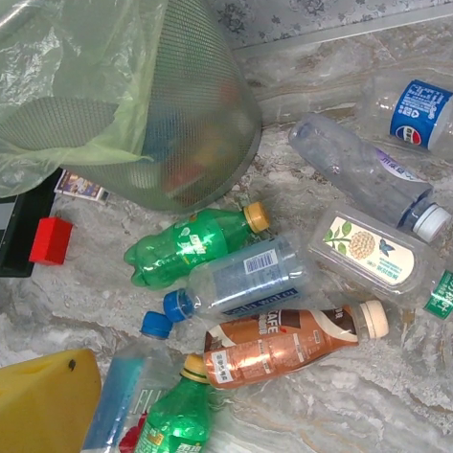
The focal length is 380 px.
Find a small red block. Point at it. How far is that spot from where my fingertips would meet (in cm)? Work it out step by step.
Where the fingertips would meet: pixel (282, 365), depth ~ 9.3 cm
Small red block: pixel (52, 237), depth ~ 49.5 cm
Forward = object depth - fingertip depth = 49.5 - 9.3 = 40.2 cm
Right of the fingertips ~ -30.2 cm
Down from the fingertips ~ -1.6 cm
Total distance = sqrt(forward**2 + right**2 + down**2) = sqrt(40.2**2 + (-30.2)**2 + (-1.6)**2) = 50.3 cm
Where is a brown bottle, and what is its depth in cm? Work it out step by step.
Location: (256, 348)
Edge pixels: (205, 361), (385, 316)
Span in pixels = sqrt((385 - 205)**2 + (361 - 316)**2) = 186 px
True span ~ 16.2 cm
Distance from the camera = focal length * true span / span in pixels = 380 * 16.2 / 186 = 33.1 cm
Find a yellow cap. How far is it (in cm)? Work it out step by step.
Location: (256, 215)
Edge pixels: (250, 204), (263, 229)
Span in pixels = sqrt((263 - 250)**2 + (229 - 204)**2) = 28 px
True span ~ 3.0 cm
Distance from the camera = focal length * true span / span in pixels = 380 * 3.0 / 28 = 40.7 cm
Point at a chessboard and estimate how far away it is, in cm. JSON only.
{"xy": [3, 222], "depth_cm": 51.4}
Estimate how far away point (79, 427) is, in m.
0.087
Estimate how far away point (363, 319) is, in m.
0.325
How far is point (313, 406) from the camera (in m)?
0.344
